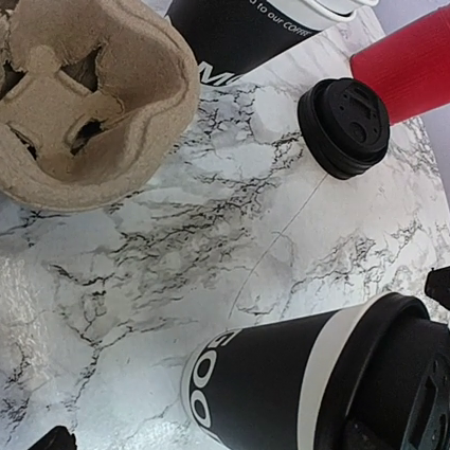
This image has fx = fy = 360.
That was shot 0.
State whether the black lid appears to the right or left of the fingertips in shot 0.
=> Right.
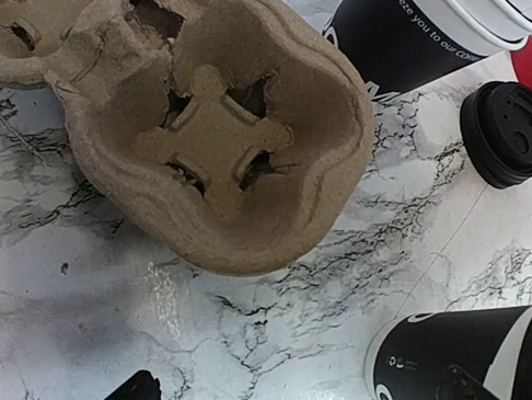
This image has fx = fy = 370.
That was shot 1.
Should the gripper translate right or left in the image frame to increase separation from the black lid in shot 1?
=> Left.
